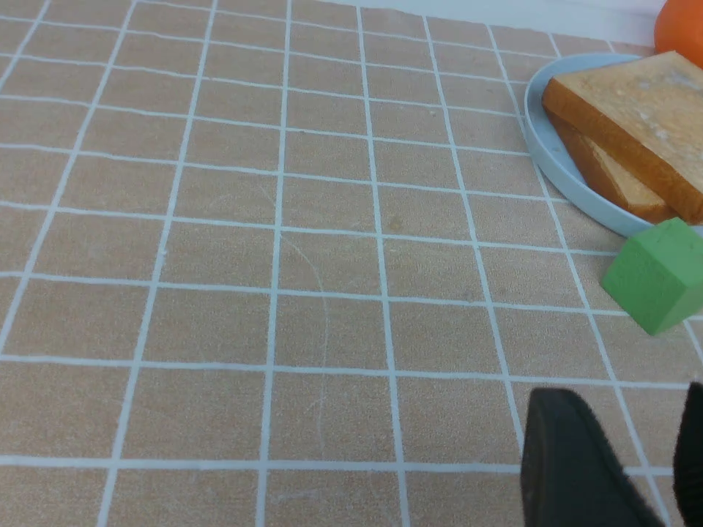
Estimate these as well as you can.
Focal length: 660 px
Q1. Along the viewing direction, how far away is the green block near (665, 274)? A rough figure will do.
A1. Approximately 28 cm.

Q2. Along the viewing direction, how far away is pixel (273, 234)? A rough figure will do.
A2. Approximately 31 cm.

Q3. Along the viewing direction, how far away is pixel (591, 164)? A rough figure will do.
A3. Approximately 37 cm.

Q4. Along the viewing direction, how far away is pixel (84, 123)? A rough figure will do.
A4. Approximately 34 cm.

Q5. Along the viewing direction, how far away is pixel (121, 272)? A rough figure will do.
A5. Approximately 28 cm.

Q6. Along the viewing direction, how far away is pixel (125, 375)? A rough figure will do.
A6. Approximately 24 cm.

